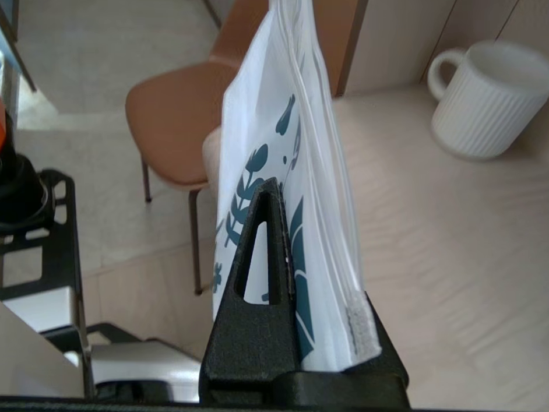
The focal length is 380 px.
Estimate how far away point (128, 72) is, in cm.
184.0
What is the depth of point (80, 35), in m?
2.073
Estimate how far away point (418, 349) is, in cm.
29.0
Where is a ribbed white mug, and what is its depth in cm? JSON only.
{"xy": [488, 102], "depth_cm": 36.8}
